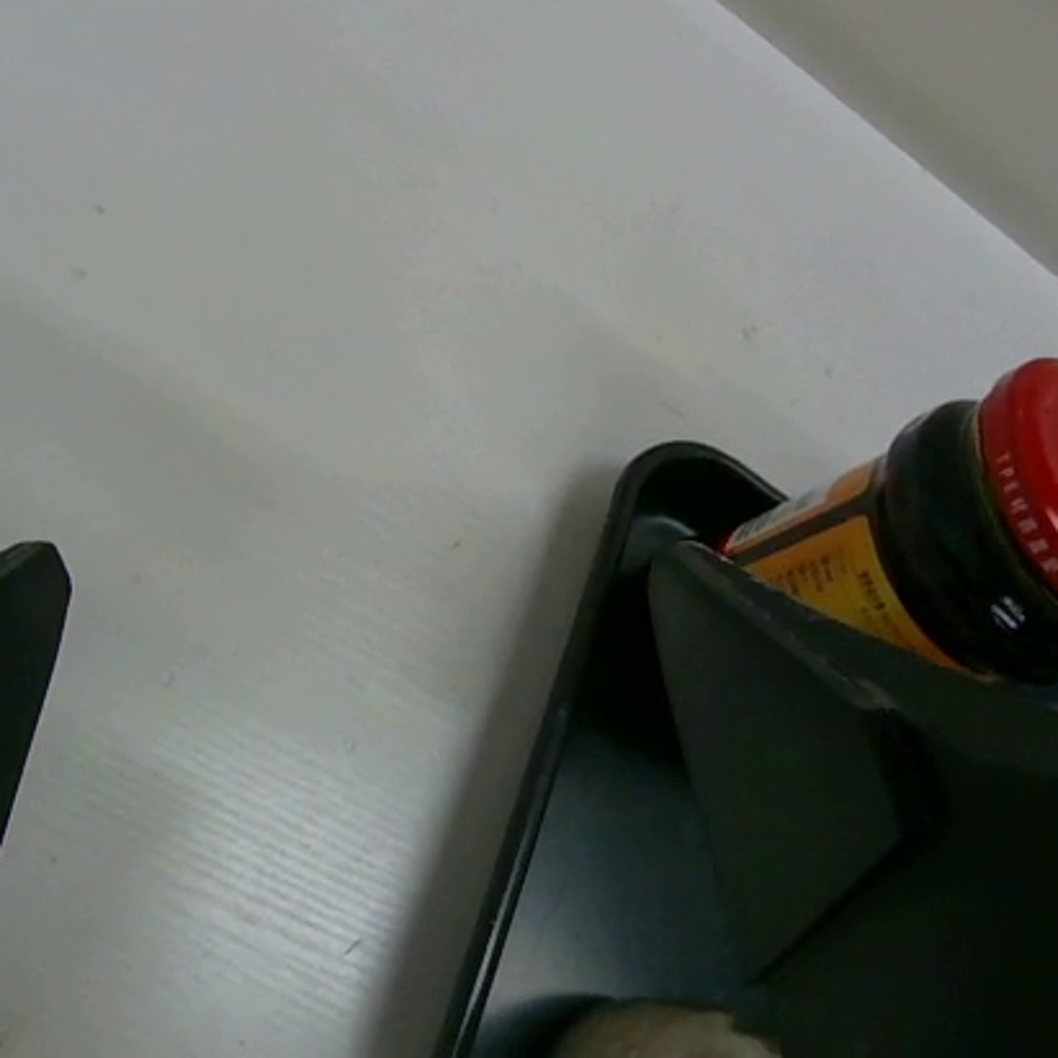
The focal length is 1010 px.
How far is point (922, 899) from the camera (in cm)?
7.4
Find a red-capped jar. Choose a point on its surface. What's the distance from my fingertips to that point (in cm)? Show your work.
Where the fingertips would meet: at (352, 566), depth ≈ 14.9 cm
Red-capped jar: at (1030, 536), depth ≈ 19.4 cm
Ahead = object depth - fingertip depth = 19.4 - 14.9 = 4.5 cm
Right of the fingertips ≈ 13.1 cm
Down from the fingertips ≈ 0.0 cm
Distance = √(ahead² + right² + down²) = √(4.5² + 13.1² + 0.0²) = 13.9 cm
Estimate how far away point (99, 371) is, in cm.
26.3
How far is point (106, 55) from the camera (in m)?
0.310
